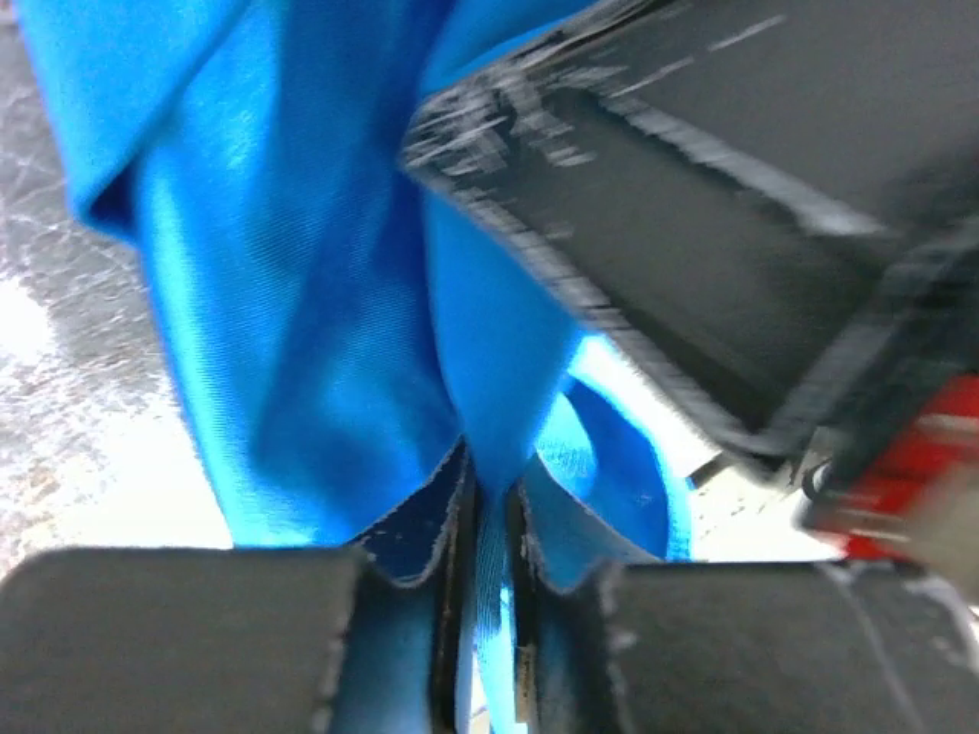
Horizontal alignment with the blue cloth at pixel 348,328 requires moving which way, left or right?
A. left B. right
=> A
